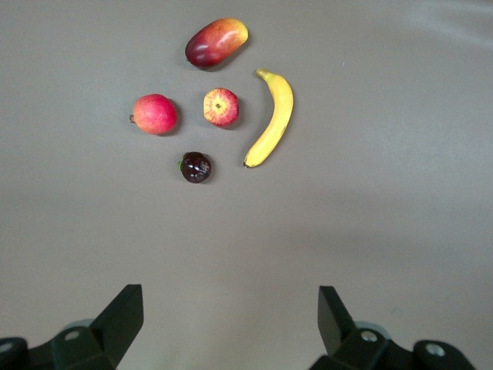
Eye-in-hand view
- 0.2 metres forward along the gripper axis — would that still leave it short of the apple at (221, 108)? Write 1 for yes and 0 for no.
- 1
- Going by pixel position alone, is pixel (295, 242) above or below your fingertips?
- Pixel (295, 242) appears above the fingertips in the 2D image.
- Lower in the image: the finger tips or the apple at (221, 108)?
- In the image, the finger tips appear lower than the apple at (221, 108).
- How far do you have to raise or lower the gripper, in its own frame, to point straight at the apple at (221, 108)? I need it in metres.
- It's 0.173 metres up.
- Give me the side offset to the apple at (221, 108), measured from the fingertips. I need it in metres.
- 0.040 metres left, roughly.
